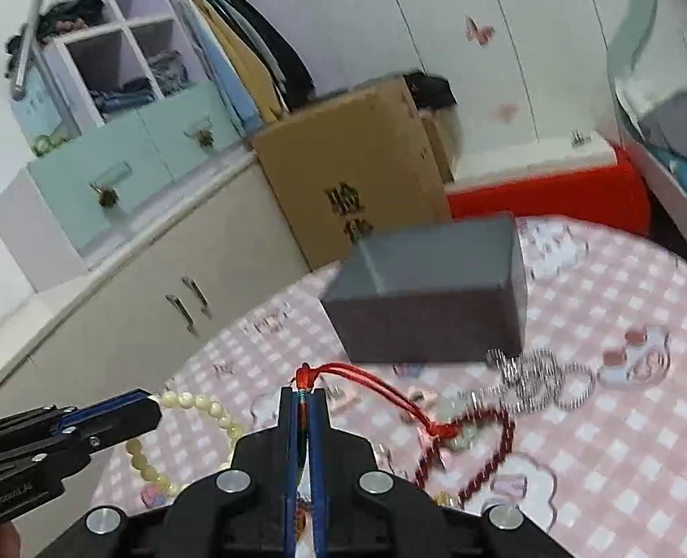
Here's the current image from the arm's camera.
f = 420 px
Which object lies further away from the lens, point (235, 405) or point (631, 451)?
point (235, 405)
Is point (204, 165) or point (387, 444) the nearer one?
point (387, 444)
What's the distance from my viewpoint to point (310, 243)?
roughly 134.9 cm
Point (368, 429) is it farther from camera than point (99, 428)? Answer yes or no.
yes
